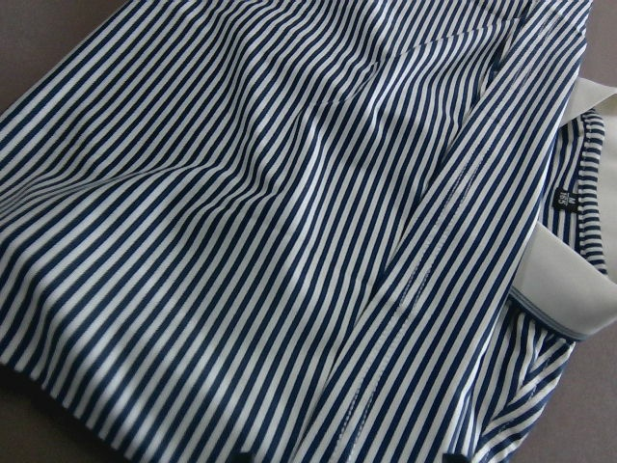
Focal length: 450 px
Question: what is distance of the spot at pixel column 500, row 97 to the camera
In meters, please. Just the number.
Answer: 0.299

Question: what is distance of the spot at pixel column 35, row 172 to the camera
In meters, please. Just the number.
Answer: 0.226

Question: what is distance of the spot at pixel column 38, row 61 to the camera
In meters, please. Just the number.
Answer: 0.252

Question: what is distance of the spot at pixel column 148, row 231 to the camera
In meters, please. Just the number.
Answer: 0.212

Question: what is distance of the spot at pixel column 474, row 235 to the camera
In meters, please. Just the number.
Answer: 0.246

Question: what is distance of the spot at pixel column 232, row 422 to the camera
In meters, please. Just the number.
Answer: 0.188

